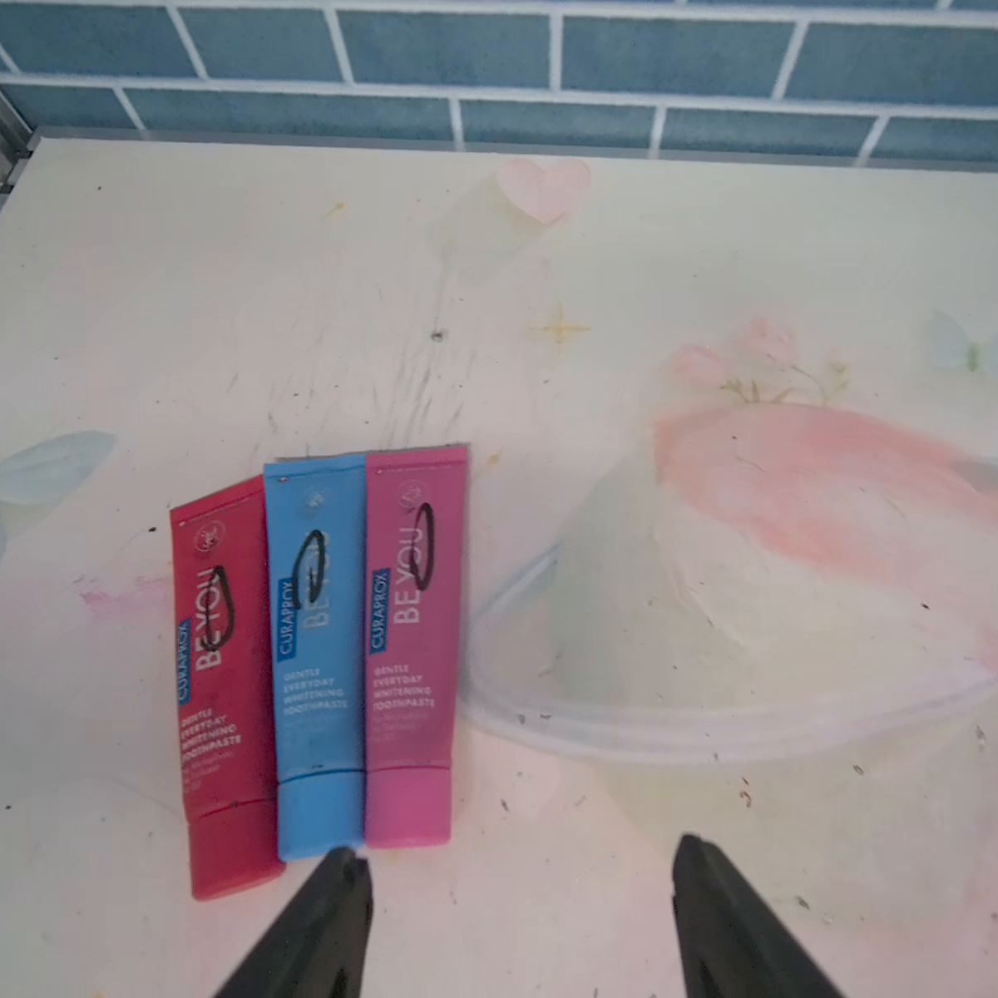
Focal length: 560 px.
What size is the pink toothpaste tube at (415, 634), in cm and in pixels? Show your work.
True size ≈ 14.2 cm
Edge pixels: (414, 847), (417, 451)
Apparent size = √((417 - 414)² + (847 - 451)²) = 396 px
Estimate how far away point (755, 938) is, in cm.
6.8
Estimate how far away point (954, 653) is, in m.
0.215
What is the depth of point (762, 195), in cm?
30.8
